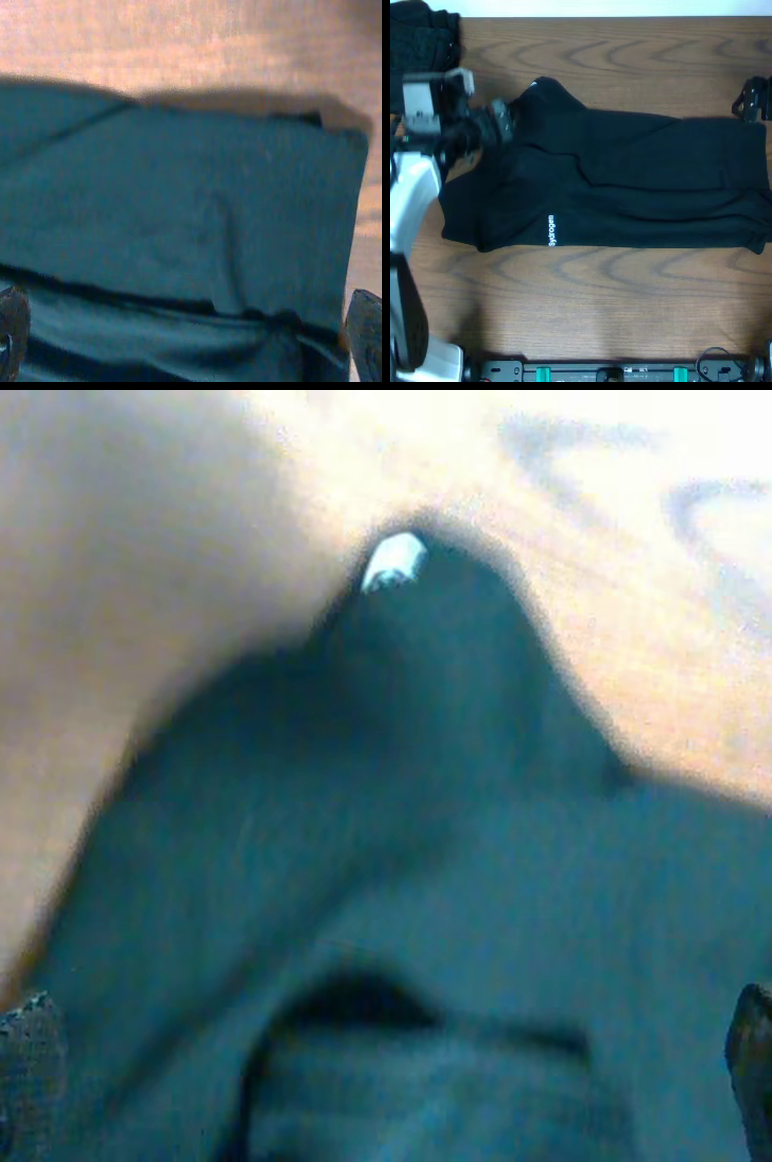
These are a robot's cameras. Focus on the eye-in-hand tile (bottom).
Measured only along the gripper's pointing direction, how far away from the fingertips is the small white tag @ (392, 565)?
~187 mm

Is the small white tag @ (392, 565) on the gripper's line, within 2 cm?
no

